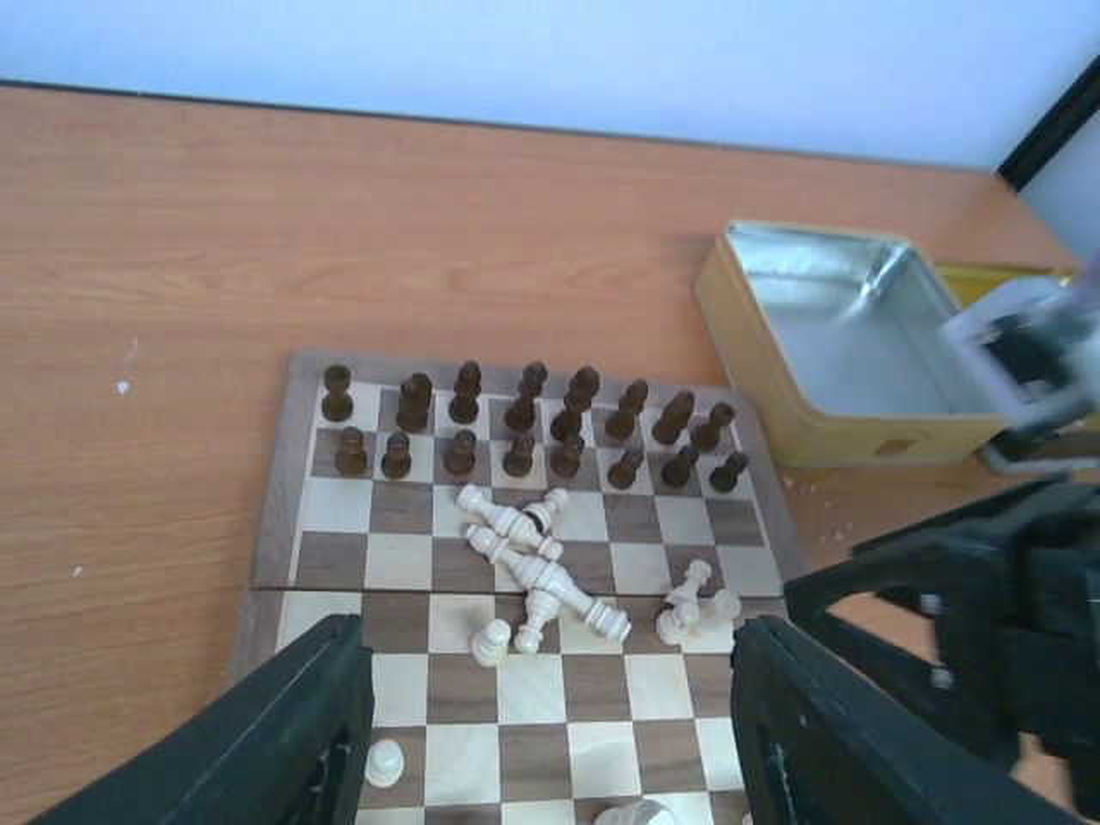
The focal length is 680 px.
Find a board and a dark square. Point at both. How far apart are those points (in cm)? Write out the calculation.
Board: pixel (586, 726), depth ≈ 29.6 cm
Dark square: pixel (533, 748), depth ≈ 28.6 cm
Gap in the image plane ≈ 2.4 cm
Depth gap = 29.6 − 28.6 = 1.0 cm
Total distance = √(gap in the image plane² + depth gap²) = √(2.4² + 1.0²) = 2.6 cm
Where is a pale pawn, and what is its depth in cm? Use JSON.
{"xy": [490, 640], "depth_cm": 28.6}
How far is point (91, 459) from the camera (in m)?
0.341
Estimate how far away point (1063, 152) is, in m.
0.792
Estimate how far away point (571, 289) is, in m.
0.501
